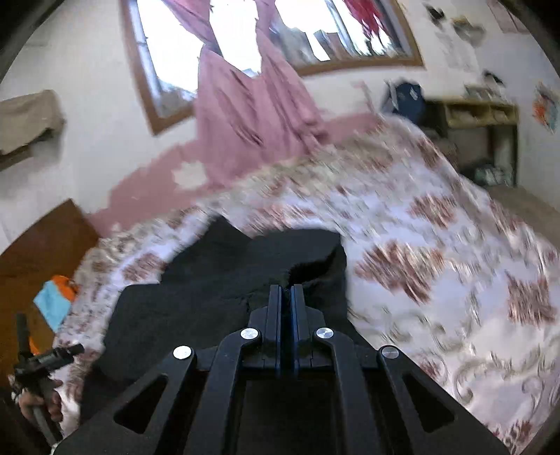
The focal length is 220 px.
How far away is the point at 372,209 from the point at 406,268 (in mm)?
228

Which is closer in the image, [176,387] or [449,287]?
[176,387]

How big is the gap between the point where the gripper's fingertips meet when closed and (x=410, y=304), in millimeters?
208

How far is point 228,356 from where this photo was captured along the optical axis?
6.1 centimetres

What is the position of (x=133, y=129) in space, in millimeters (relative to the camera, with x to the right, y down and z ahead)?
(-880, -633, 936)

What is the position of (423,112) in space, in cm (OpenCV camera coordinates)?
(65.7, -57.4, 71.9)

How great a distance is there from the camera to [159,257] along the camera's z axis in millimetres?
563

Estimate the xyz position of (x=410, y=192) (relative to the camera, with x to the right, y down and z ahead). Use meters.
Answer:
(0.392, -0.133, 0.566)

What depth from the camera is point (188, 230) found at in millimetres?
739

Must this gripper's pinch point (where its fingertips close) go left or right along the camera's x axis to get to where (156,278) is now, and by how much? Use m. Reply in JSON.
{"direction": "left", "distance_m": 0.329}

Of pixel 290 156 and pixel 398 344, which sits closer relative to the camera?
pixel 398 344

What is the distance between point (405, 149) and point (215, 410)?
966mm

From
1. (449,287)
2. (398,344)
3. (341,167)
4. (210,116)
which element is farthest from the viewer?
(210,116)

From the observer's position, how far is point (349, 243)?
369mm

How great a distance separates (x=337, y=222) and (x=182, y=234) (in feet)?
1.792

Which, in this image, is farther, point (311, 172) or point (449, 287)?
point (311, 172)

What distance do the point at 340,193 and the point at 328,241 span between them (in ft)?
1.047

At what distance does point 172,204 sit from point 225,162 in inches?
17.35

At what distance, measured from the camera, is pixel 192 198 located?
1.186 metres

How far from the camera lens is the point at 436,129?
75.2cm

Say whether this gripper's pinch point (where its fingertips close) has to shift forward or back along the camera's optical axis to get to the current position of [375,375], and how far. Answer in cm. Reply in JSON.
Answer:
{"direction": "back", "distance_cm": 7.2}

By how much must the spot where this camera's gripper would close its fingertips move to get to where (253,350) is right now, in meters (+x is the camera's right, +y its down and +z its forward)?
(-0.011, 0.004, -0.061)

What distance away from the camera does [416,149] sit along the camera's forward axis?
2.251 feet

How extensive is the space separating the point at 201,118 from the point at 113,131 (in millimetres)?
625

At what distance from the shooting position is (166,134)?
99.2cm

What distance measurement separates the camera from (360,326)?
227 millimetres

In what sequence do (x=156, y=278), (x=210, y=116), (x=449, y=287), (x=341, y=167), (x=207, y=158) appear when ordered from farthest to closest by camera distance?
1. (x=207, y=158)
2. (x=210, y=116)
3. (x=341, y=167)
4. (x=156, y=278)
5. (x=449, y=287)
